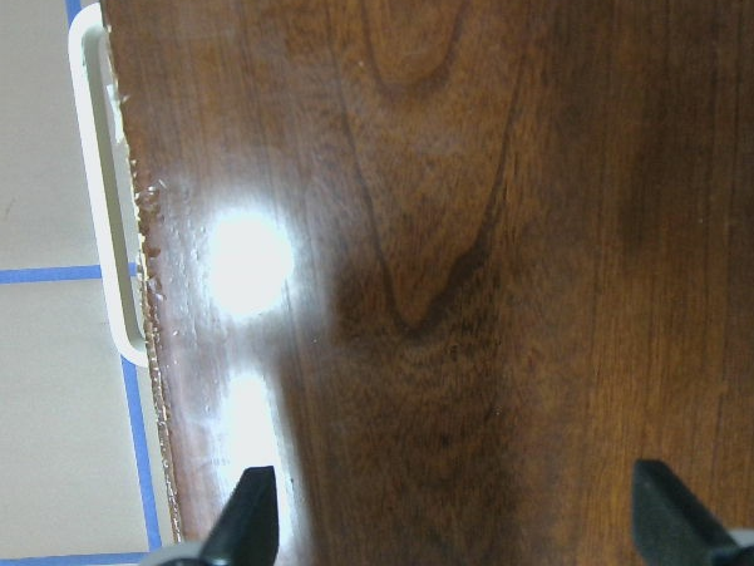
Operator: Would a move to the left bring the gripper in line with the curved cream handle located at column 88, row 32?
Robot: Yes.
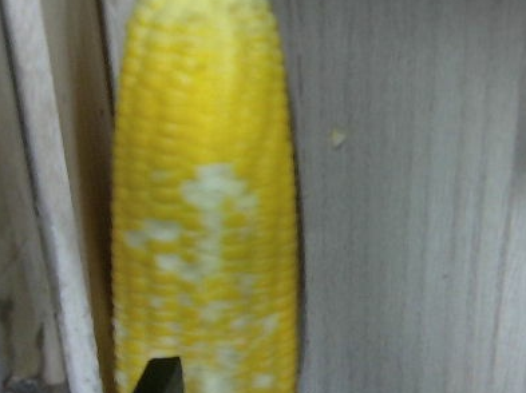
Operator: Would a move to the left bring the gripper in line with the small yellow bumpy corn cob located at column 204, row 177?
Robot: Yes.
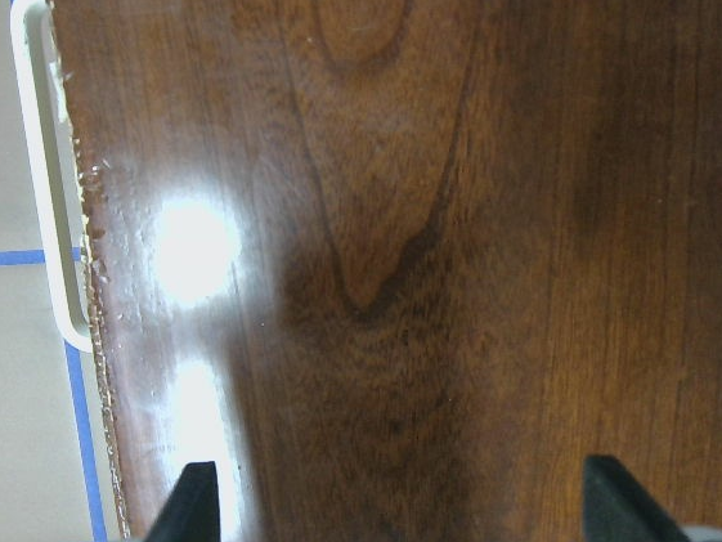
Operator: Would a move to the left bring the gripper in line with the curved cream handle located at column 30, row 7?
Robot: Yes.
